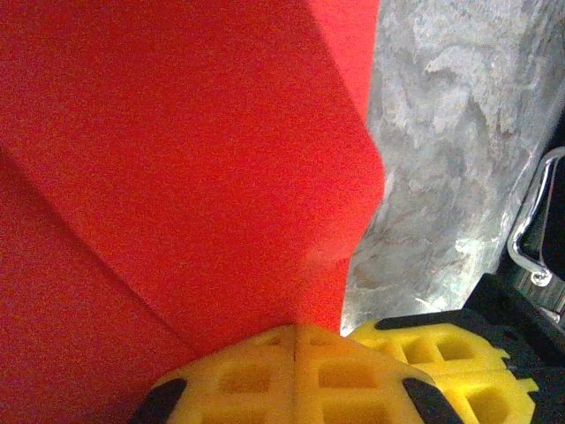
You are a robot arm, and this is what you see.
Q: In this picture, how far from the camera is the surface at (512, 45) (inches)?
A: approximately 5.2 in
Q: How far back from the lens is the surface at (41, 238) (inches)?
A: approximately 1.6 in
Q: How far is the surface at (205, 260) from me, looking through this camera (inches)?
A: approximately 2.4 in
Q: the depth at the surface at (547, 34) (inches)?
A: approximately 6.2 in
